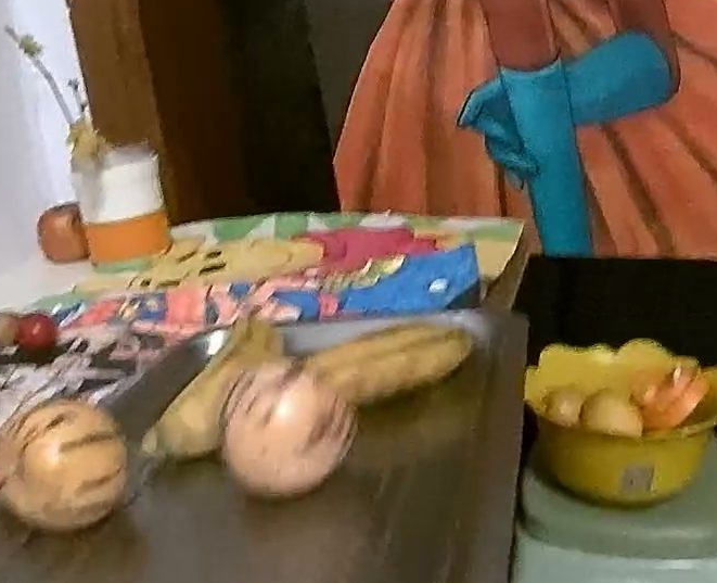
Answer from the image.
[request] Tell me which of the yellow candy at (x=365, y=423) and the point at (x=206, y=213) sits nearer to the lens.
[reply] I don't see a yellow candy.
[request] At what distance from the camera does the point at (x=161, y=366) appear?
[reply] That's 43.9 cm.
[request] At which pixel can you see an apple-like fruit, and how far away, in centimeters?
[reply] (x=63, y=231), 76.1 cm
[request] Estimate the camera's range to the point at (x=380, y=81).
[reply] The depth is 93.1 cm.
